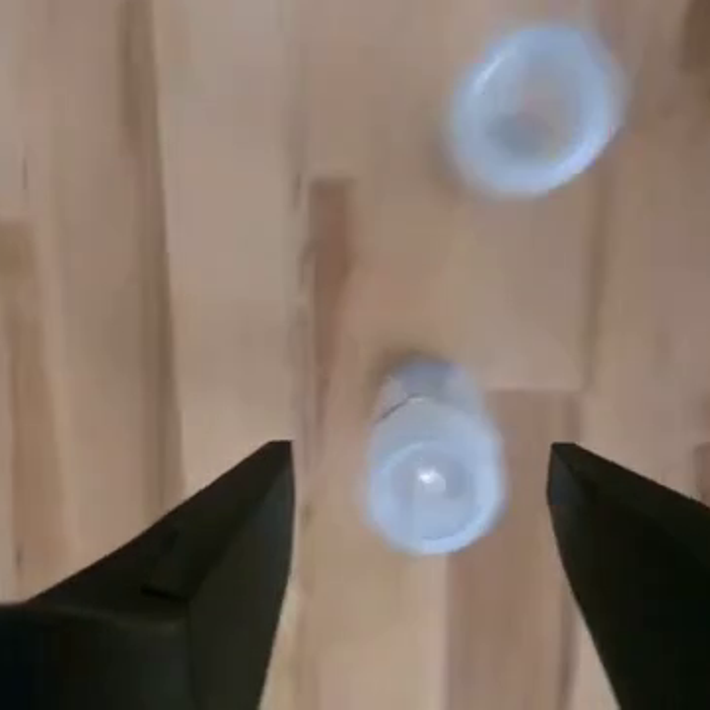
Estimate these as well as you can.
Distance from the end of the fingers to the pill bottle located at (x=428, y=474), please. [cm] 4.0
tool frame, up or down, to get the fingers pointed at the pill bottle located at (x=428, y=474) down
